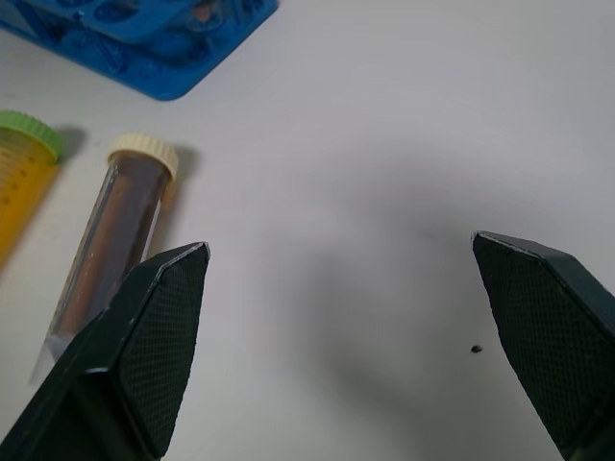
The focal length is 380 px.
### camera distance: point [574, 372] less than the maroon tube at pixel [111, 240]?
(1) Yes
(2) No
1

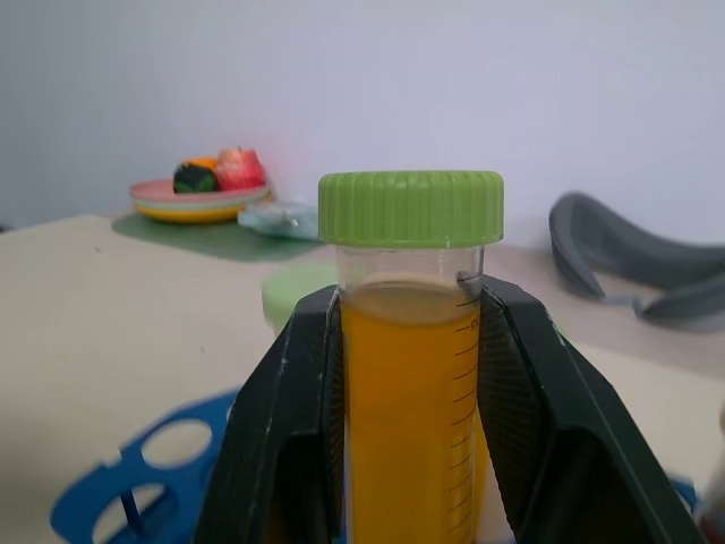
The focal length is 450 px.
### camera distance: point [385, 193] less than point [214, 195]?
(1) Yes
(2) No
1

